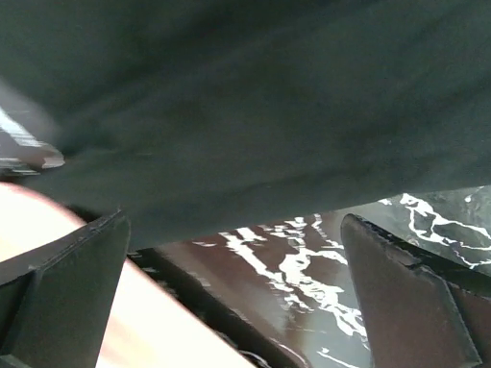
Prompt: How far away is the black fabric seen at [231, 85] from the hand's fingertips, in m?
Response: 0.070

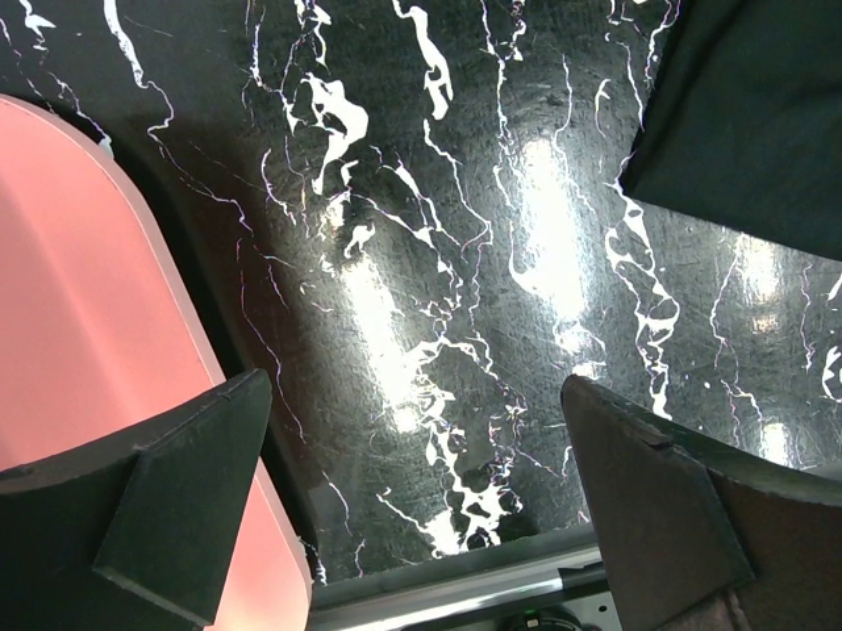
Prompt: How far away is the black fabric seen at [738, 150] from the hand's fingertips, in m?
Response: 0.228

